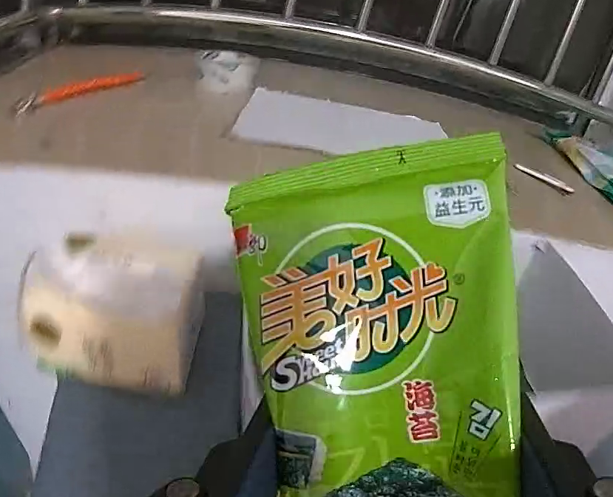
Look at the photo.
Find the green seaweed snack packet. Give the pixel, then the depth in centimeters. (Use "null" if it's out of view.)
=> column 384, row 363, 10.0 cm
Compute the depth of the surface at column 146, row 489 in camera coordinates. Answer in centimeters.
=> 26.3 cm
